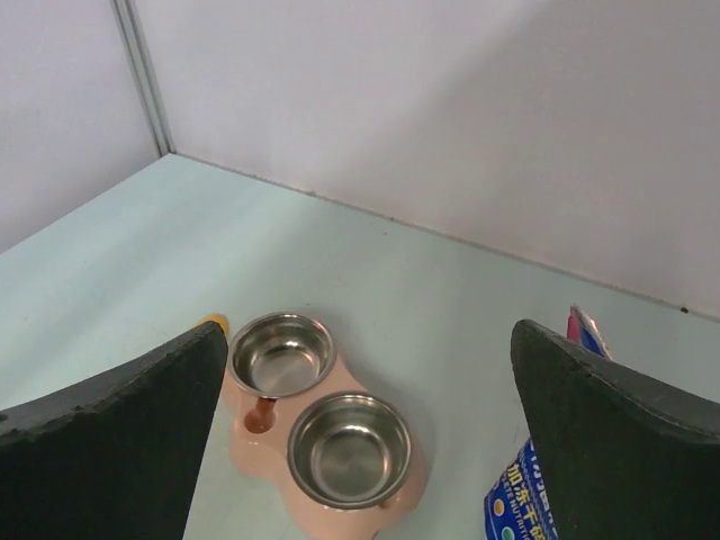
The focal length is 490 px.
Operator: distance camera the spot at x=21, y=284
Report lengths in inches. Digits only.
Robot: 30.1
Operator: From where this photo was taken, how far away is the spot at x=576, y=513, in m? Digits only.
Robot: 0.102
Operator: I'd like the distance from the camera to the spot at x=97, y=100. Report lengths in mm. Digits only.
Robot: 935
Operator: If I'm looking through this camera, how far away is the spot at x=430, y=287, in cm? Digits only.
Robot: 75.9
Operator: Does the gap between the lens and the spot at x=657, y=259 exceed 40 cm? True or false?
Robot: true
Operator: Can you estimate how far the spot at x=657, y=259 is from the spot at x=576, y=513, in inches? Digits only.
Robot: 29.0
